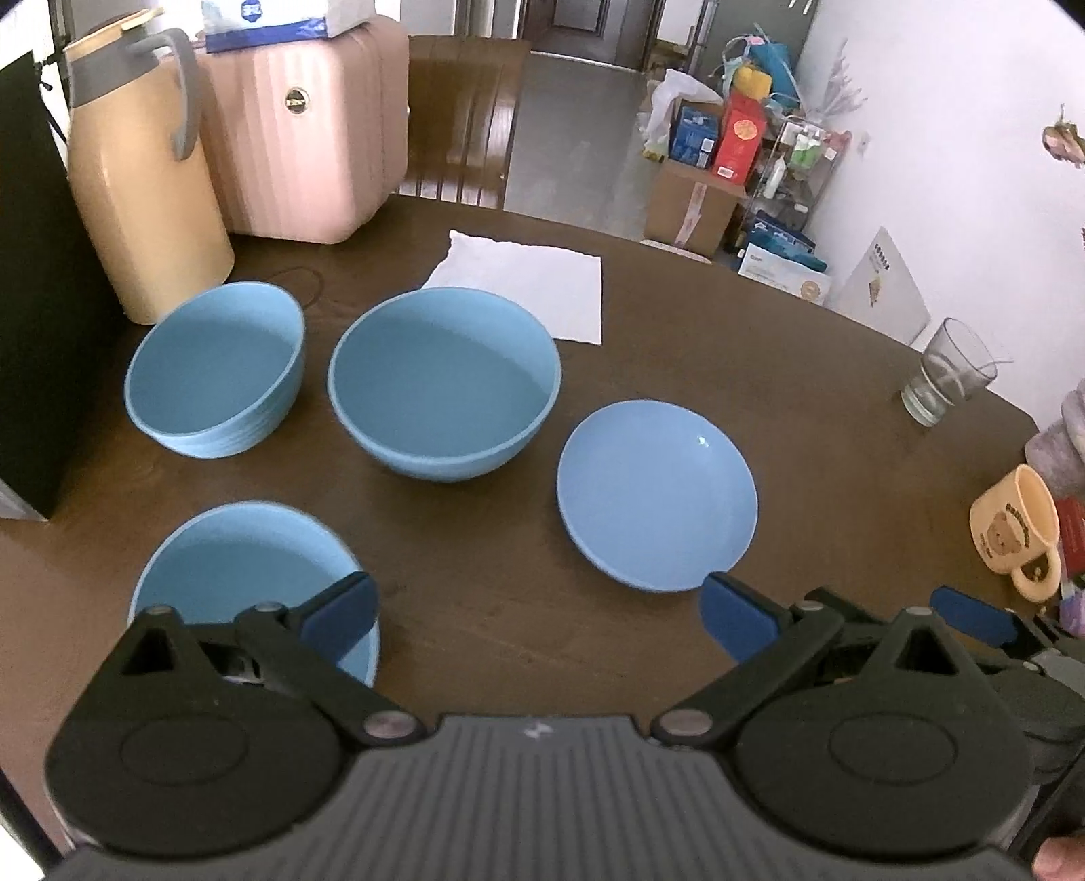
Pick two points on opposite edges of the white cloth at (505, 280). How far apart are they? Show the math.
Actual span ≈ 16.4 cm
Edges: (438, 264), (601, 303)
Apparent span = √((601 − 438)² + (303 − 264)²) = 168 px
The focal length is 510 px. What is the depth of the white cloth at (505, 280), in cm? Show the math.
Depth = focal length × actual span ÷ apparent span = 510 × 16.4 ÷ 168 = 49.8 cm
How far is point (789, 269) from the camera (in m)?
1.420
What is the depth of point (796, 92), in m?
1.531
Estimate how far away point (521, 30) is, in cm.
327.4
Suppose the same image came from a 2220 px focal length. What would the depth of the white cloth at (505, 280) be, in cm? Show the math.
Depth = focal length × actual span ÷ apparent span = 2220 × 16.4 ÷ 168 = 216.7 cm
